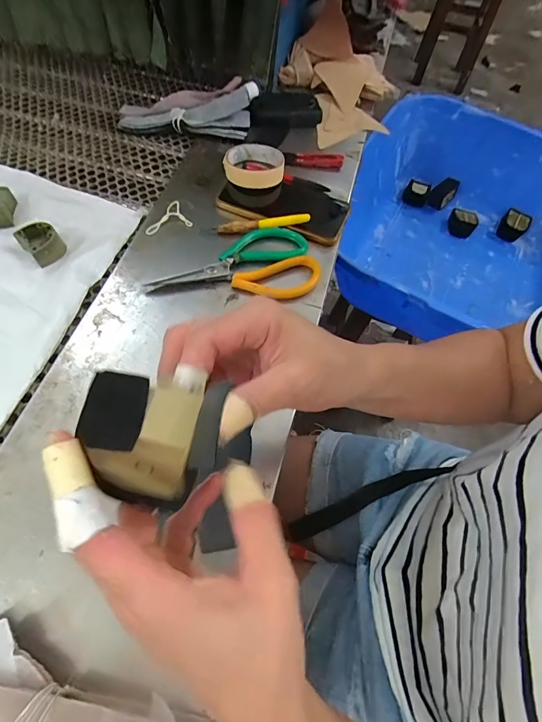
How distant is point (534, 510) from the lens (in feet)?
0.67

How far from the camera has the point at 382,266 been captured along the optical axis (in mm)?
797

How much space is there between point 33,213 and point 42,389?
257 millimetres

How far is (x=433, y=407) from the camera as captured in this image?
298mm

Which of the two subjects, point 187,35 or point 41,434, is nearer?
point 41,434

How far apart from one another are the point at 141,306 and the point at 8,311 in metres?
0.14

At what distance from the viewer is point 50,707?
0.21 metres

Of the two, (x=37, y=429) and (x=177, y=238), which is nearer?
(x=37, y=429)

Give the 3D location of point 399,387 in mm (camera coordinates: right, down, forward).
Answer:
(87, 19, 262)

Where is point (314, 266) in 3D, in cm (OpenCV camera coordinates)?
(4.9, -11.0, 44.7)

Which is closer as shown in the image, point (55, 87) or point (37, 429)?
point (37, 429)

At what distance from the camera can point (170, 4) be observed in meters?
0.53

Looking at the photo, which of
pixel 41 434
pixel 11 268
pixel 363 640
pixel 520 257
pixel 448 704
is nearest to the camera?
pixel 448 704

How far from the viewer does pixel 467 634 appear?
24.2 cm

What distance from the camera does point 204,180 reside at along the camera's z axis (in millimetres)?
508

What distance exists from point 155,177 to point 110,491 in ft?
1.57

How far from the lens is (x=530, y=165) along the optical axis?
0.84 metres

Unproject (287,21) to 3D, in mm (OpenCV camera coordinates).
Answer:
(24, -517, 590)

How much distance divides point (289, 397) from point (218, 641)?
0.11 m

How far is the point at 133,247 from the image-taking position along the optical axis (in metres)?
0.44

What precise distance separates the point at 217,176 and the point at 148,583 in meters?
0.49

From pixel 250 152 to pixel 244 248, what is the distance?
17.6cm

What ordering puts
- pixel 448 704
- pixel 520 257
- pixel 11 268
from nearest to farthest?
pixel 448 704 < pixel 11 268 < pixel 520 257
